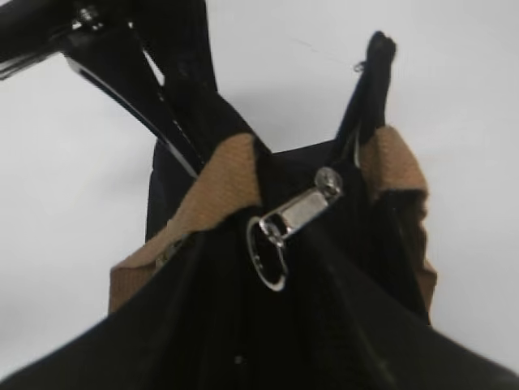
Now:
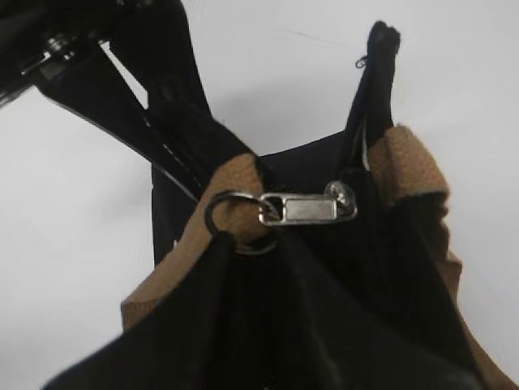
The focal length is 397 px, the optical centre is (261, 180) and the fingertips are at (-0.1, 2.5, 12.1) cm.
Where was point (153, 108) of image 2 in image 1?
[168, 84]
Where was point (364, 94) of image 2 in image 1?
[360, 96]
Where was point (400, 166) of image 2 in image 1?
[385, 161]
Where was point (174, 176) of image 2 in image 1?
[180, 152]
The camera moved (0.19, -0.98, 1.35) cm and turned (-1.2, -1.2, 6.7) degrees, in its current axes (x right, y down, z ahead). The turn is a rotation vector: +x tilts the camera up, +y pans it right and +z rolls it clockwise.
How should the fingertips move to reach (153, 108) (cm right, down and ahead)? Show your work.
Same point in image 1: (168, 84)
Lens distortion: small
Without the rotation = (168, 84) rotated by (1.2, 1.2, -6.7) degrees = (165, 87)
Parallax in y = 87 - 108 = -21 px
Pixels from centre = 87 - 180 = -93 px
Depth = (focal length * move down - pixels from centre * move ahead) / parallax = (397 * (-0.98) - (-93) * 1.35) / (-21) = (-389.06 - (-125.55)) / (-21) = -263.51 / (-21) = 12.5 cm
Right of the camera = (x - centre x) * depth / focal length = (153 - 261) * 12.5 / 397 = -3.4 cm
Down from the camera = (y - centre y) * depth / focal length = (108 - 180) * 12.5 / 397 = -2.3 cm
From the fingertips = (right, down, depth) - fingertips = (-3.4, -2.3, 12.5) - (-0.1, 2.5, 12.1) = (-3.3, -4.8, 0.4) cm
Between the fingers? no
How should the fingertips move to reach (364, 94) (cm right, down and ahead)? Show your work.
Same point in image 1: (360, 96)
Lens distortion: small
Without the rotation = (360, 96) rotated by (1.2, 1.2, -6.7) degrees = (358, 75)
Parallax in y = 75 - 94 = -19 px
Pixels from centre = 75 - 180 = -105 px
Depth = (focal length * move down - pixels from centre * move ahead) / parallax = (397 * (-0.98) - (-105) * 1.35) / (-19) = (-389.06 - (-141.75)) / (-19) = -247.31 / (-19) = 13.0 cm
Right of the camera = (x - centre x) * depth / focal length = (364 - 261) * 13.0 / 397 = 3.4 cm
Down from the camera = (y - centre y) * depth / focal length = (94 - 180) * 13.0 / 397 = -2.8 cm
From the fingertips = (right, down, depth) - fingertips = (3.4, -2.8, 13.0) - (-0.1, 2.5, 12.1) = (3.5, -5.3, 0.9) cm
Between the fingers? no
